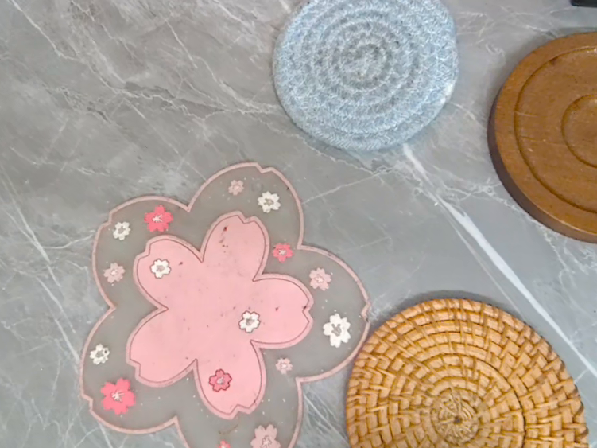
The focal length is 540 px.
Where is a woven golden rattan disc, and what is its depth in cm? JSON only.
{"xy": [467, 427], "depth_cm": 25.2}
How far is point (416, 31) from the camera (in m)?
0.309
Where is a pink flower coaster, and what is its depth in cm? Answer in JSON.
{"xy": [239, 311], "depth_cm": 28.3}
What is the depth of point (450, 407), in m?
0.255
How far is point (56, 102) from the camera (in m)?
0.334
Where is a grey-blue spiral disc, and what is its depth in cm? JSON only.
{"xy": [366, 56], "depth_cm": 30.9}
